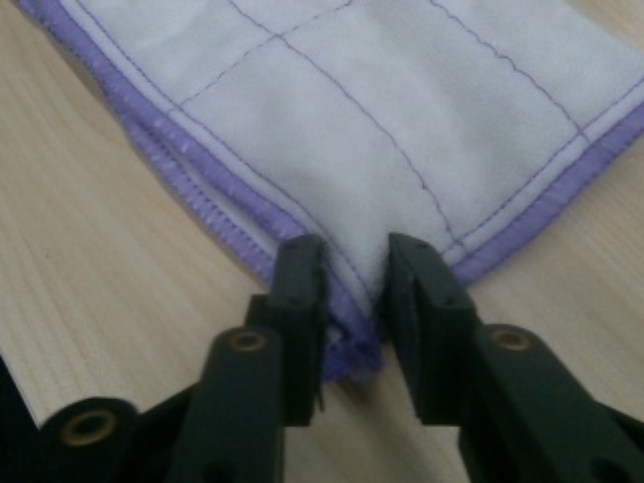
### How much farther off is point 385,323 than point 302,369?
around 0.023 m

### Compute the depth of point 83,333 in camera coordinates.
around 0.111 m

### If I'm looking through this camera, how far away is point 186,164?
around 0.107 m

